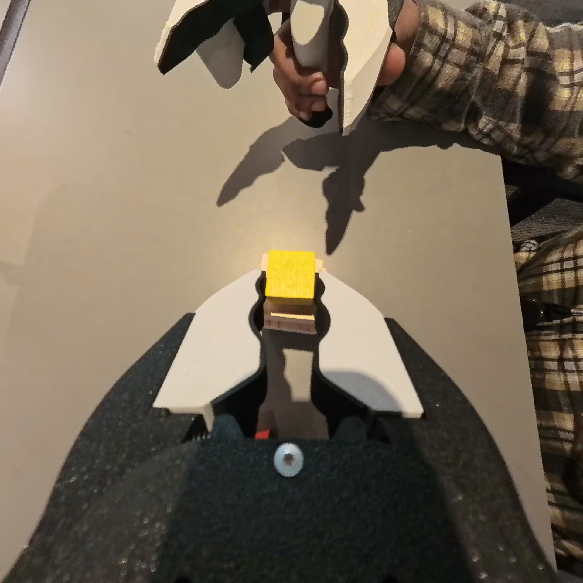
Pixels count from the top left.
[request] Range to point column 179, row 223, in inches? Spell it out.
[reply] Ten inches
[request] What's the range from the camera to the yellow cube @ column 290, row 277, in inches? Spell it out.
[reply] Five inches
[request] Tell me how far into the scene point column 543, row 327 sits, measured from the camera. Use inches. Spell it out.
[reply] Ten inches
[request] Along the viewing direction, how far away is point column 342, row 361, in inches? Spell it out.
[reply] Three inches
